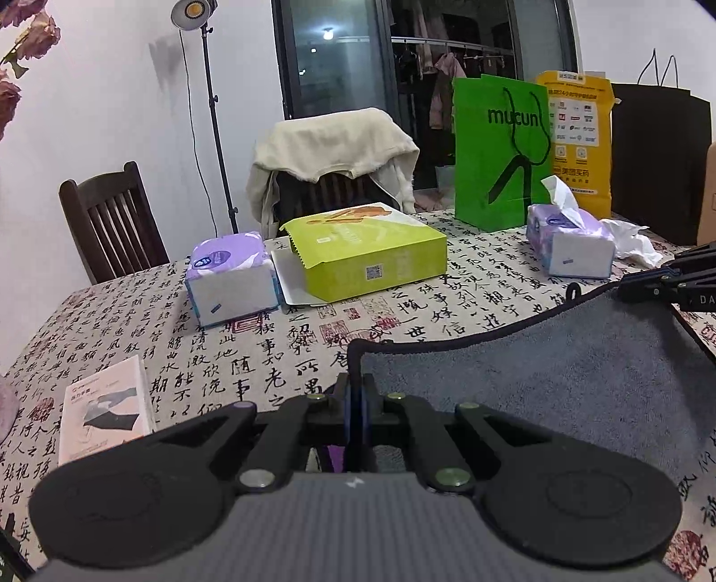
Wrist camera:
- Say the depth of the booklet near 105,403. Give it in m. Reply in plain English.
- About 0.223 m from the camera.
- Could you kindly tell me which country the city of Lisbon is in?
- Portugal
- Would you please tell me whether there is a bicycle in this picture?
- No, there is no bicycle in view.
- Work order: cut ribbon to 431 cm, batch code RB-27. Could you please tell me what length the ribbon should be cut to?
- 431 cm
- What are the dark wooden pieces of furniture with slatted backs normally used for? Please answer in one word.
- Sitting
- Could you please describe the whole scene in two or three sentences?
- A table covered with a cloth printed with black calligraphy holds tissue packs, a lime green box, several bags and a grey cloth with a black edge. A black gripper is in the foreground, with another one at the right edge holding the grey cloth. Behind the table are dark wooden chairs, a floor-standing lamp and white walls.
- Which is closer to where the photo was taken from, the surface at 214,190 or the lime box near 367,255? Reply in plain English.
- The lime box near 367,255 is nearer the lens.
